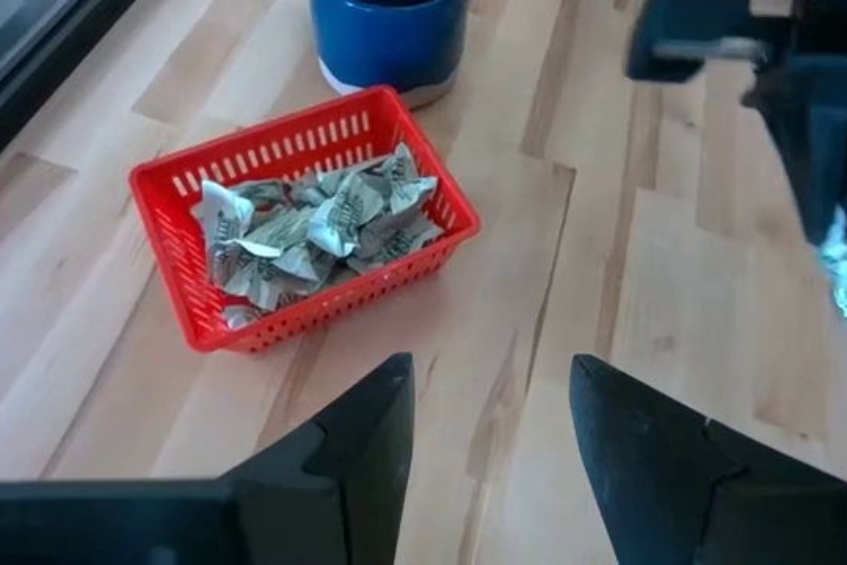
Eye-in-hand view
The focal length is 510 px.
the red basket at pixel (352, 131) L-R distance from jaws = 3 inches left
wrist-cam vertical offset from the gripper's centerline to the dark blue mug at pixel (389, 41) = 4 inches up
approach-axis distance from the fingertips to the dark blue mug at pixel (389, 41) = 10 inches
the dark blue mug at pixel (389, 41) lateral side vs the fingertips = Left
forward gap from the gripper tips along the gripper's axis to the red basket at pixel (352, 131) = 9 inches
